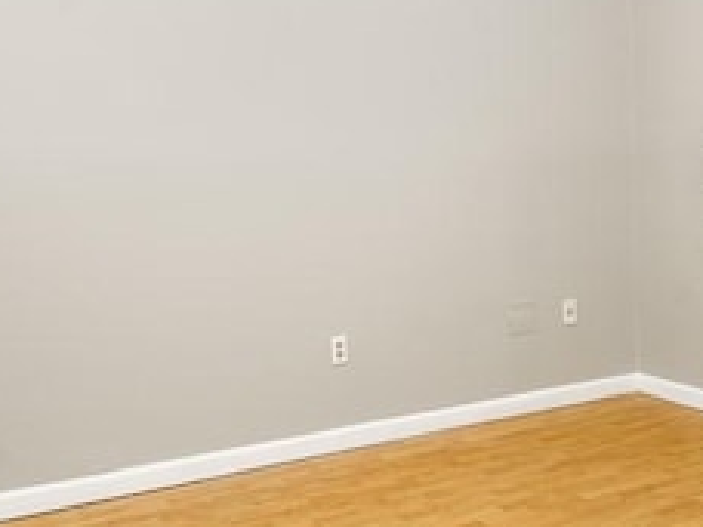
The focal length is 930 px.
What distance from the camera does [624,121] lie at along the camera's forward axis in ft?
14.6

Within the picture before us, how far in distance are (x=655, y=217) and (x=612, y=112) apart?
1.79ft

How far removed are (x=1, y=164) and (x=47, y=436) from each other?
935mm

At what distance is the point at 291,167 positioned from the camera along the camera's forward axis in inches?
143

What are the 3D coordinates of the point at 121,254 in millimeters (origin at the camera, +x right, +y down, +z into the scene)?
(-808, -46, 3362)

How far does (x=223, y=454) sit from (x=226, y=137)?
1.19m

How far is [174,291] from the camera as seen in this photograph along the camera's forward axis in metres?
3.46

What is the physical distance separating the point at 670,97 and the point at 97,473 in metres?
2.93

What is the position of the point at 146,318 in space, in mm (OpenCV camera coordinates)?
(-729, 185, 3422)

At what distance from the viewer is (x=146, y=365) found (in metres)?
3.44

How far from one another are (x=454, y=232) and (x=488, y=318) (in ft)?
1.41

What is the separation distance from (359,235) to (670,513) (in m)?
1.55

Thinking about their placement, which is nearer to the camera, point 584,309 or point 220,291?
point 220,291

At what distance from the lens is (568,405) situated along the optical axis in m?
4.36

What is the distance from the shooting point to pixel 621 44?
14.3ft

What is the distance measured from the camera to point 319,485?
3.48m

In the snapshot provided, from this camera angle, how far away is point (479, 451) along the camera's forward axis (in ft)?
12.4

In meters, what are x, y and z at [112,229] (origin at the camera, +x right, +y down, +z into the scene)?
(-0.84, -0.13, 3.34)

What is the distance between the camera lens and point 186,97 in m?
3.41
